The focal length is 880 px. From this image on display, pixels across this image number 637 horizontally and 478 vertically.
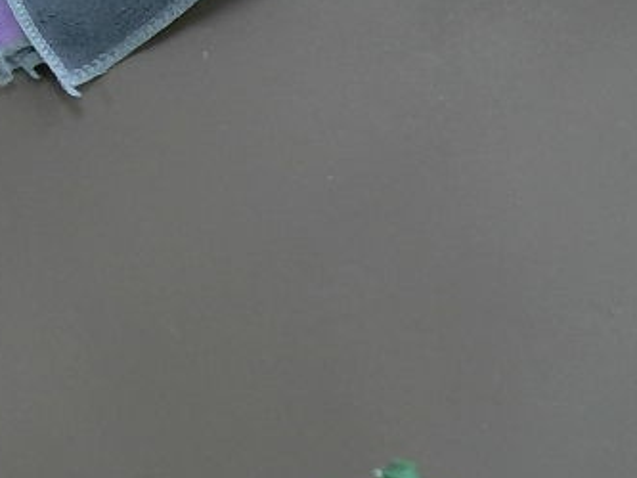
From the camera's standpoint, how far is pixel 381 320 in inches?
12.92

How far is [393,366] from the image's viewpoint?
0.33m

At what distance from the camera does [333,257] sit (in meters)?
0.34

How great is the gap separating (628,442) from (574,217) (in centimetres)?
8.2

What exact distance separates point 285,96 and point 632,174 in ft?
0.44

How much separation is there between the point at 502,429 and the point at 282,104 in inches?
5.85

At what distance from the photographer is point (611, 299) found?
31.9cm

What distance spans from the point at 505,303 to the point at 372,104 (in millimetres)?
92

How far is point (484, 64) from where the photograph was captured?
34.0 cm

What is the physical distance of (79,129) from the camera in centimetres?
35.8

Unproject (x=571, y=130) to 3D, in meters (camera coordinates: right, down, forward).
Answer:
(0.094, -0.040, 0.331)

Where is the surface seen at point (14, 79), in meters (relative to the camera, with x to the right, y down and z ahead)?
(-0.126, -0.066, 0.365)

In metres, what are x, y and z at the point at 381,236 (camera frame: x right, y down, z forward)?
(0.024, -0.001, 0.334)

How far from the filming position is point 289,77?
13.78 inches

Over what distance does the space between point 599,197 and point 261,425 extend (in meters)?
0.15

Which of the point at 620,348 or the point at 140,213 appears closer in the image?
the point at 620,348

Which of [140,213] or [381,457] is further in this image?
[140,213]

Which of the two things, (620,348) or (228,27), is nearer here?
(620,348)

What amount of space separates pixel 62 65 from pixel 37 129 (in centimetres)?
2.8

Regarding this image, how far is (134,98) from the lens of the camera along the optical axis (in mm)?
357

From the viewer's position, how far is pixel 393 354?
32.6 cm
